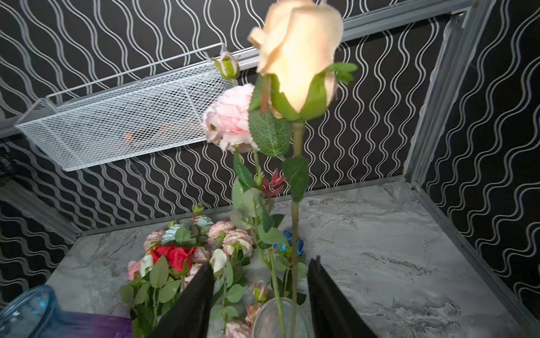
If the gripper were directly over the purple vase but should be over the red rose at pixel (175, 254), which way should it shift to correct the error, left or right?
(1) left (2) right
2
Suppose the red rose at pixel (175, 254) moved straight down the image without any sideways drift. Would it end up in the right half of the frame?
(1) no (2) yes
1
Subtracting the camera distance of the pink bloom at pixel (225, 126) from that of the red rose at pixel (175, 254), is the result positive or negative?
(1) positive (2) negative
1
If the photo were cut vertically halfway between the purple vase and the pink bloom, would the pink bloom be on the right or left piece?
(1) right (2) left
1
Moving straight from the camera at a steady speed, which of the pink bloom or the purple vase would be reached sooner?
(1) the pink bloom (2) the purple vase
1
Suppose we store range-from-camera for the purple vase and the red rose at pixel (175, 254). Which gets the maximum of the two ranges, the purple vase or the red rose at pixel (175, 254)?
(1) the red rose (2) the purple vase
1
